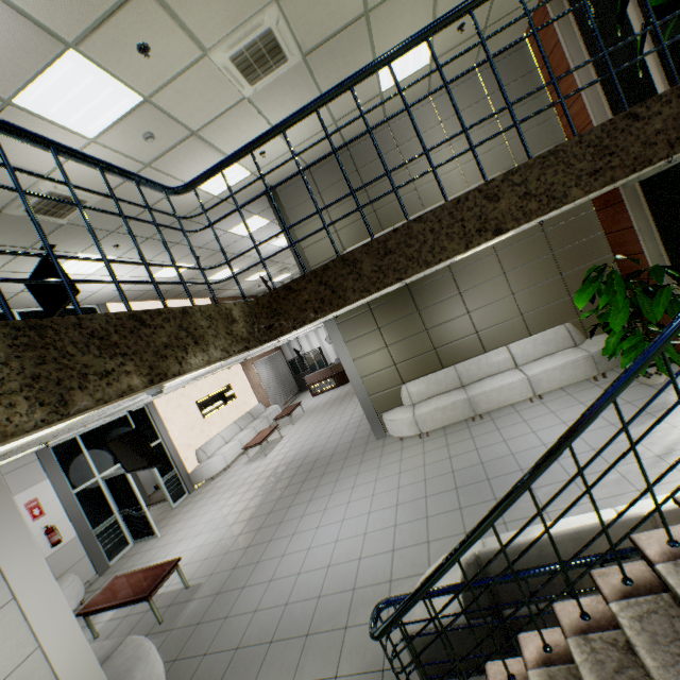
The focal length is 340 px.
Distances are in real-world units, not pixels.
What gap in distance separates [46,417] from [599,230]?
895 centimetres

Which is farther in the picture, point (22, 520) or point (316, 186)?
point (316, 186)

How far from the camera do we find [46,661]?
9.84 feet

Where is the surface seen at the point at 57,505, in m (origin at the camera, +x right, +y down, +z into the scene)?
(-6.48, 3.79, 7.80)

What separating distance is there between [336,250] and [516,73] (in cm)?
754

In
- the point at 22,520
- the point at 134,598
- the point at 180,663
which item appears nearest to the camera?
the point at 22,520

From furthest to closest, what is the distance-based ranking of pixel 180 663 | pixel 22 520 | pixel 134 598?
pixel 134 598
pixel 180 663
pixel 22 520

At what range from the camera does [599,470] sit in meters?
4.40

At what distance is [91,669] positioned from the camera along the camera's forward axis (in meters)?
3.23

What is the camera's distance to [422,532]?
15.5ft

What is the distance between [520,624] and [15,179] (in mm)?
4042

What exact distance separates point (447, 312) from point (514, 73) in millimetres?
4966

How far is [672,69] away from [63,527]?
1149 centimetres

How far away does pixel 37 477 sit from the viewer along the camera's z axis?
767 centimetres

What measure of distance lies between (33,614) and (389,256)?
4.33m

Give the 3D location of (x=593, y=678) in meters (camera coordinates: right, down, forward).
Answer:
(1.33, 1.78, 1.79)

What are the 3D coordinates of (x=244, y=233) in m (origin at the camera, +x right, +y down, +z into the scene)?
(-2.92, -3.28, 10.44)

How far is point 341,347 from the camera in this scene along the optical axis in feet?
27.8

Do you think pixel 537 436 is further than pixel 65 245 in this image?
No

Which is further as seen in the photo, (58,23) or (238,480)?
(238,480)

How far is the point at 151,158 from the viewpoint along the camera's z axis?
5.52 metres

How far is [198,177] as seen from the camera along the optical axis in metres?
2.39

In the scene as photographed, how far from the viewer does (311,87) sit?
18.2 ft
